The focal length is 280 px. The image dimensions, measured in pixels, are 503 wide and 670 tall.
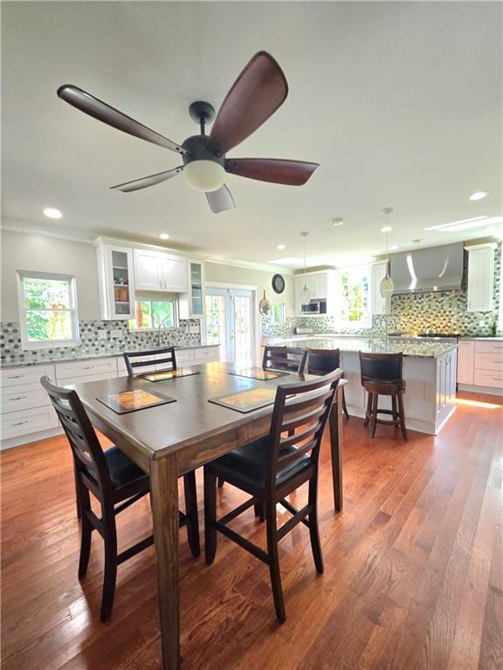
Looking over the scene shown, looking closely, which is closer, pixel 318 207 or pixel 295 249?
pixel 318 207

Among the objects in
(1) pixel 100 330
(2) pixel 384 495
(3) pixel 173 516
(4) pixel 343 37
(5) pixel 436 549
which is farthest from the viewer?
(1) pixel 100 330

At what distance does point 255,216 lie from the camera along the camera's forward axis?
334 centimetres

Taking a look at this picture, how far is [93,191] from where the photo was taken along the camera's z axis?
2566 millimetres

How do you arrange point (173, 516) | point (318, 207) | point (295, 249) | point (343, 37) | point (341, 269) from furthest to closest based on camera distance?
1. point (341, 269)
2. point (295, 249)
3. point (318, 207)
4. point (343, 37)
5. point (173, 516)

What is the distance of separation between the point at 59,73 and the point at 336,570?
2859 millimetres

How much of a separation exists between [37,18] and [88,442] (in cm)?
171

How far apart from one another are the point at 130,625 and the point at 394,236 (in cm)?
512

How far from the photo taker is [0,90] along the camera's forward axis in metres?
1.42

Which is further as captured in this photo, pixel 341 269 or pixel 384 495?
pixel 341 269

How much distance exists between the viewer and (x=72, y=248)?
3.70 m

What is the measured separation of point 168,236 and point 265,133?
2630 millimetres

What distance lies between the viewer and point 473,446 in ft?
9.00

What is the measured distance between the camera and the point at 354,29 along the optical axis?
1.17 m

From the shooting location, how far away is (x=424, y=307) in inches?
217

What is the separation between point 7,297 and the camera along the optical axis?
127 inches

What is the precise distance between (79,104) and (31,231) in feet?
10.1

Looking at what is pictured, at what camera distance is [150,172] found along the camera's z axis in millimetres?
2271

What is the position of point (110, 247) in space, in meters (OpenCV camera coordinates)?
(-1.90, -1.18, 3.74)

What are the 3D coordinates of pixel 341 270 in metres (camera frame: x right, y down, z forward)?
(2.16, -1.53, 6.62)

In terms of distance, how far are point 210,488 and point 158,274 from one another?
3485 millimetres

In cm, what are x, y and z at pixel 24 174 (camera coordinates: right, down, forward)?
(-182, -129, 222)

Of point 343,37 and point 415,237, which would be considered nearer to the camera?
point 343,37
